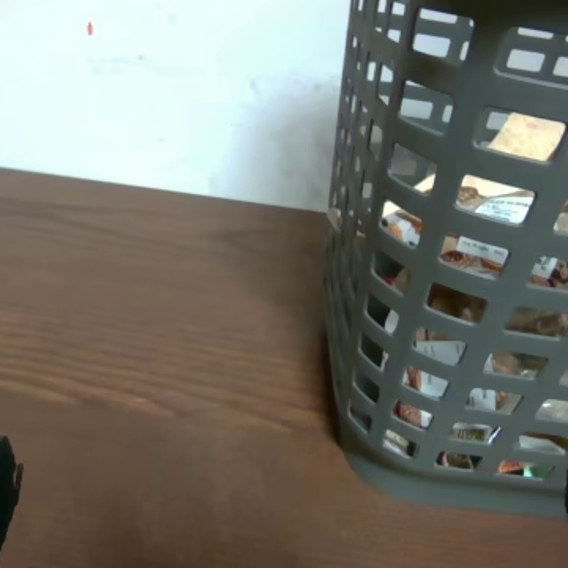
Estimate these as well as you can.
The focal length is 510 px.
Projected onto the approach axis, the distance from the fingertips to the container at (541,237) comes to 9.5cm.
Seen from the wrist camera, the container at (541,237) sits off the gripper axis vertically, at 0.9cm up.
I need to move sideways to line up with the container at (541,237), and the move is 9.9cm right.
